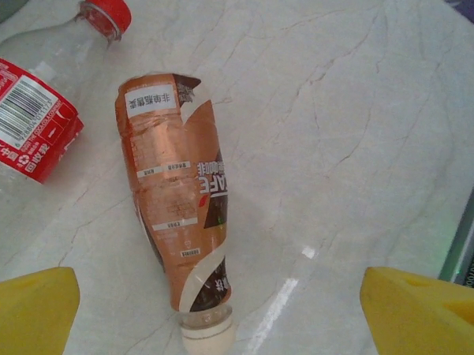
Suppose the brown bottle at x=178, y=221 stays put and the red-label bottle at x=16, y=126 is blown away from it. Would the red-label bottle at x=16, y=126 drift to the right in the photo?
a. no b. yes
a
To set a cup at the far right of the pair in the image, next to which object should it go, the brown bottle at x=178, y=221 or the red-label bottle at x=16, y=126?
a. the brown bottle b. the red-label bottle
a
